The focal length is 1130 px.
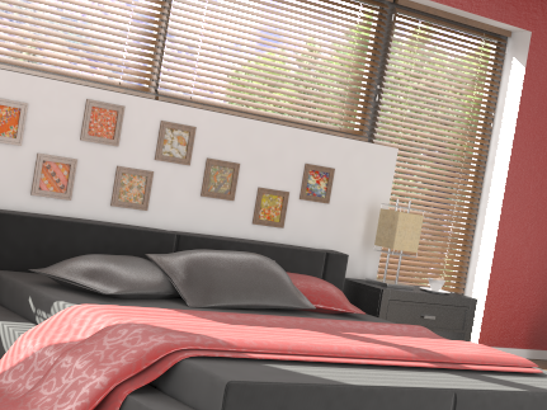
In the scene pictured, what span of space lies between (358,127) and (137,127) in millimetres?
1594

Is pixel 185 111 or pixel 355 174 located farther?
pixel 355 174

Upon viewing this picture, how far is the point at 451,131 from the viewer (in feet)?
23.5

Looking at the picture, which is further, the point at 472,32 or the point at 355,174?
the point at 472,32

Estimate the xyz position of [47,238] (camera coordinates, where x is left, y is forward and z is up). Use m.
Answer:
(1.03, 5.22, -0.15)

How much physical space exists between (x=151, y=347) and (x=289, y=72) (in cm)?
306

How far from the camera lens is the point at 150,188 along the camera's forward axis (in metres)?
5.67

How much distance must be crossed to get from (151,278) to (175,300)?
0.60 ft

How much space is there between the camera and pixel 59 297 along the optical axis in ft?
14.8

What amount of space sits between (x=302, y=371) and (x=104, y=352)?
0.65 meters

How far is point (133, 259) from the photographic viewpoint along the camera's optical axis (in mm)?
5042

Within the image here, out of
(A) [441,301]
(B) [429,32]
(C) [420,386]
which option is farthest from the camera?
(B) [429,32]

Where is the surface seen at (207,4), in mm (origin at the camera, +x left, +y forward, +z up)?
(354, 6122, 1083)

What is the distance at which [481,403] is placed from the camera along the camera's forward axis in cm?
390

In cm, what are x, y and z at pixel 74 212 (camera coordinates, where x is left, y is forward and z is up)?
(96, 548, -4)

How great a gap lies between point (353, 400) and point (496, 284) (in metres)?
3.82

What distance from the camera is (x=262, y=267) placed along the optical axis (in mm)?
5230

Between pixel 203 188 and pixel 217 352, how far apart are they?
224cm

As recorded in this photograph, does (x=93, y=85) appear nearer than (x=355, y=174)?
Yes

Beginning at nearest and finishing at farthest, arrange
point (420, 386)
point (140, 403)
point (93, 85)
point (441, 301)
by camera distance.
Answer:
point (140, 403)
point (420, 386)
point (93, 85)
point (441, 301)

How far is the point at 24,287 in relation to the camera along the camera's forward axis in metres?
4.71

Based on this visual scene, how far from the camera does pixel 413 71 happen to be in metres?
6.94

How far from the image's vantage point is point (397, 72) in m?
6.88
